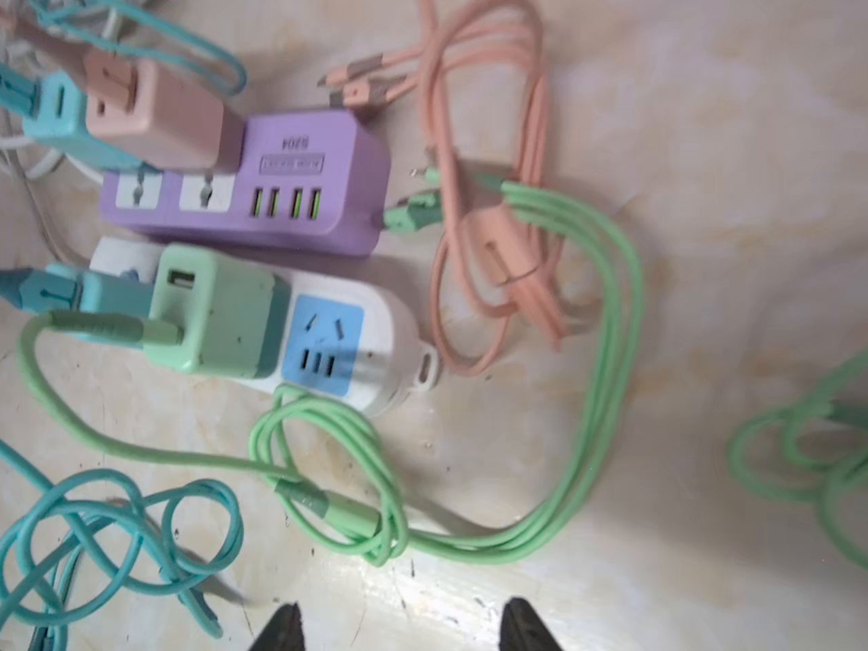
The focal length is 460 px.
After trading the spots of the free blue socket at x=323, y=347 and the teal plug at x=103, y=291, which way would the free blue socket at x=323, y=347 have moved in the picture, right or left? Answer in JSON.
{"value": "left"}
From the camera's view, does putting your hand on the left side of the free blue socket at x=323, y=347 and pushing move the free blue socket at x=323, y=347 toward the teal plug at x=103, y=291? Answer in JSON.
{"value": "no"}
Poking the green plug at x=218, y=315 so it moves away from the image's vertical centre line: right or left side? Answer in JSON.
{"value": "right"}
